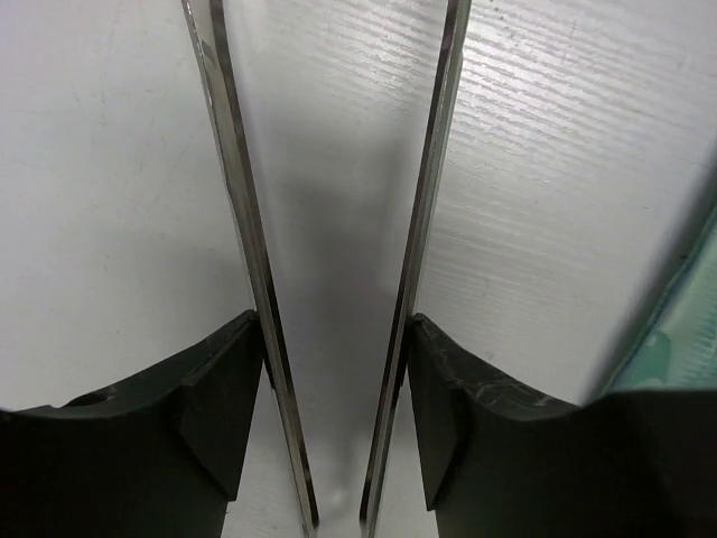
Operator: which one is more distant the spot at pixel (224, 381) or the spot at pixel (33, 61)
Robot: The spot at pixel (33, 61)
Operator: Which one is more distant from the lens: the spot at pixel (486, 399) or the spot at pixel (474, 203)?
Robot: The spot at pixel (474, 203)
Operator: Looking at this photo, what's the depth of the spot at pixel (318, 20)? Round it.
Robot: 5 in
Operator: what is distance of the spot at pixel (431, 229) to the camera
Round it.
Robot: 6 in
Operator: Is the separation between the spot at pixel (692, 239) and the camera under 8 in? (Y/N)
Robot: Y
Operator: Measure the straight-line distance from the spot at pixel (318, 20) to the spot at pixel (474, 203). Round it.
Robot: 3 in
